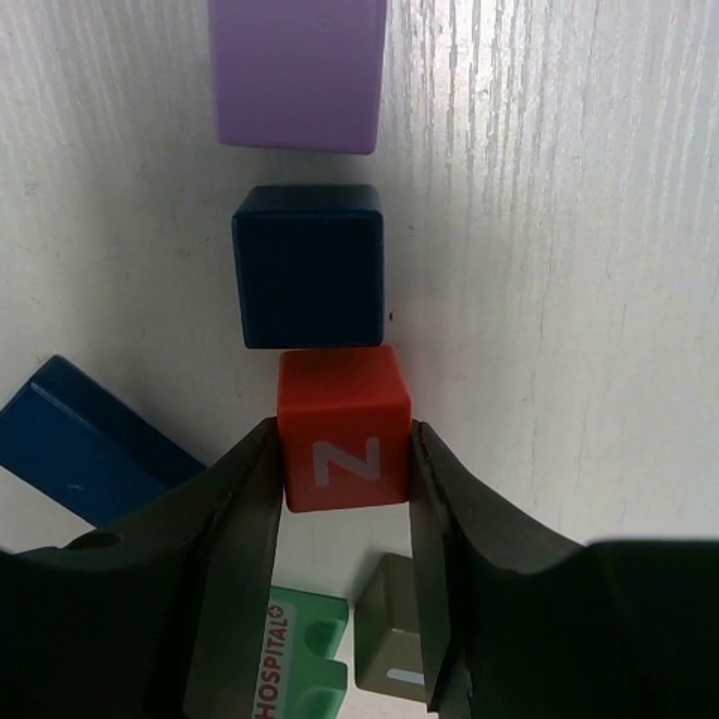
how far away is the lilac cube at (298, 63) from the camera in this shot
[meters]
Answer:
~0.100 m
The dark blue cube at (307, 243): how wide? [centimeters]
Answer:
~2.9 cm
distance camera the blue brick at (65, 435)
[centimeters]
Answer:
~15.1 cm
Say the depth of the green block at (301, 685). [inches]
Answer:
~6.6 in
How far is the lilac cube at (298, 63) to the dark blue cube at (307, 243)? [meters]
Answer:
~0.032 m
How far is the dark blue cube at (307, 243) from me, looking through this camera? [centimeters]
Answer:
~11.5 cm
